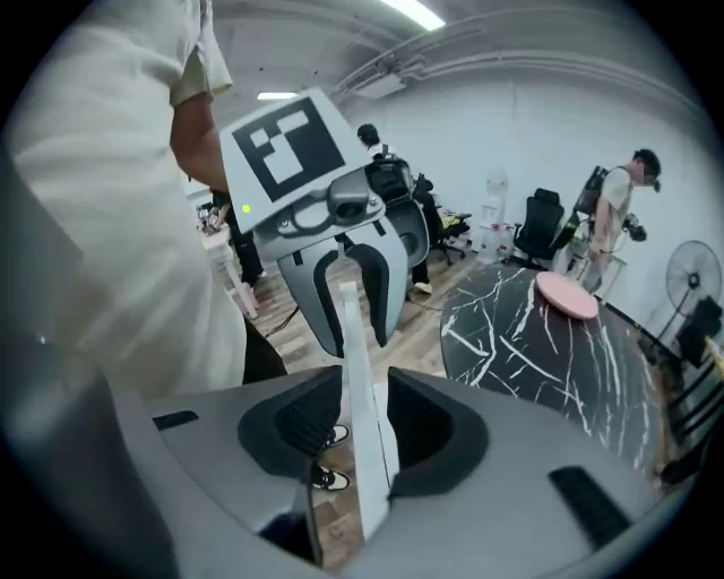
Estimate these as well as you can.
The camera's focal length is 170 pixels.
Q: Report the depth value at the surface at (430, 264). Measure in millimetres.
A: 2116 mm
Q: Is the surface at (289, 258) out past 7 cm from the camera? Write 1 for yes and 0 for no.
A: 1
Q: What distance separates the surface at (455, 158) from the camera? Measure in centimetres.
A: 217.9 cm
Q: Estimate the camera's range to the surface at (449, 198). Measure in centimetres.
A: 255.5 cm
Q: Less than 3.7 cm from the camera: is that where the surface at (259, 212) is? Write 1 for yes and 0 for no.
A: 0
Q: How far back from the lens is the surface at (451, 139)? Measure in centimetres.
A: 206.5 cm
